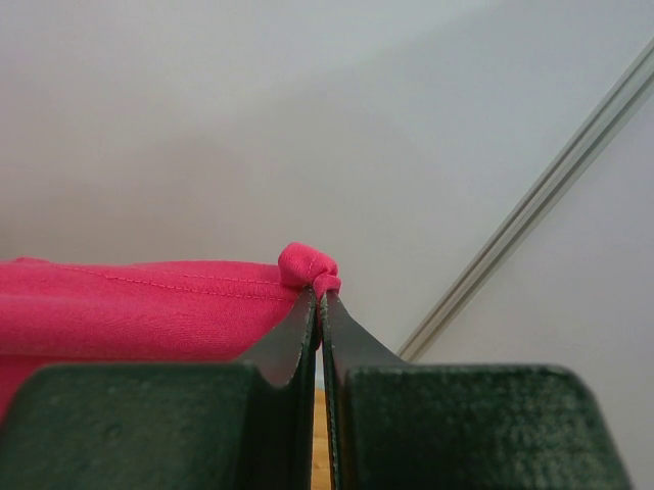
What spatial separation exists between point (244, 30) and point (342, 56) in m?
0.119

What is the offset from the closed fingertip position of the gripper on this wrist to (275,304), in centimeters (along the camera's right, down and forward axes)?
(-1.7, 0.4, 0.6)

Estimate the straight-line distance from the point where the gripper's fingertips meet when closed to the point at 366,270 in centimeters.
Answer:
52.2

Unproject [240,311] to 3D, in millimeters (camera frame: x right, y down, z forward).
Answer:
(-32, 27, 154)

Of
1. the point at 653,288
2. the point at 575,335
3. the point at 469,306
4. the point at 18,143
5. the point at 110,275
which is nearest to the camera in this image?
the point at 110,275

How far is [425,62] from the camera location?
0.482m

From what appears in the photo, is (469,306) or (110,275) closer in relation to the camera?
(110,275)

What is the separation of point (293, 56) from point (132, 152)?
0.828 feet

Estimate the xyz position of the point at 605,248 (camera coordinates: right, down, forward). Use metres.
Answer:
(0.339, 0.006, 0.468)

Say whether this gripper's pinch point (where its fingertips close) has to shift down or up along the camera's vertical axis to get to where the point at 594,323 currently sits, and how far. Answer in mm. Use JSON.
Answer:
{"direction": "down", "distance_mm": 72}

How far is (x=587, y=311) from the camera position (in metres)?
0.465

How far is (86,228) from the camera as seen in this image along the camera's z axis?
597mm

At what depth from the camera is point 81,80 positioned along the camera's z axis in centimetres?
47.9

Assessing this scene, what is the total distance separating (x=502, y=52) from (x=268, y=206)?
0.366m

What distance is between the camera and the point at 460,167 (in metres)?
0.560

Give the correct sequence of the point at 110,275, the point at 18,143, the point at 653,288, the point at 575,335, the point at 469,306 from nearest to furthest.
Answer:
the point at 110,275 < the point at 653,288 < the point at 575,335 < the point at 18,143 < the point at 469,306

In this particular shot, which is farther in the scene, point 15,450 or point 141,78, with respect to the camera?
point 141,78

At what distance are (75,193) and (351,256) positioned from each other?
0.422 meters

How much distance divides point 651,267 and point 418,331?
0.394 m

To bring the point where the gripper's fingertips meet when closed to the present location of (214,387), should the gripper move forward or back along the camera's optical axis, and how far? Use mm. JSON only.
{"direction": "back", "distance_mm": 117}

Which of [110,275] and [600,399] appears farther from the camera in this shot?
[600,399]

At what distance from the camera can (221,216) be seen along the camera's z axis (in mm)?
597

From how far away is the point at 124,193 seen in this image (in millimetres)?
568

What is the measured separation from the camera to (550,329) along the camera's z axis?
0.505m

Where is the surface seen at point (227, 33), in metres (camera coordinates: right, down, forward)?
(-0.111, -0.245, 0.458)

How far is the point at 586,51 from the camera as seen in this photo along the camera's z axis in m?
0.472

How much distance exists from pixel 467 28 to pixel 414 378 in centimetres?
52.9
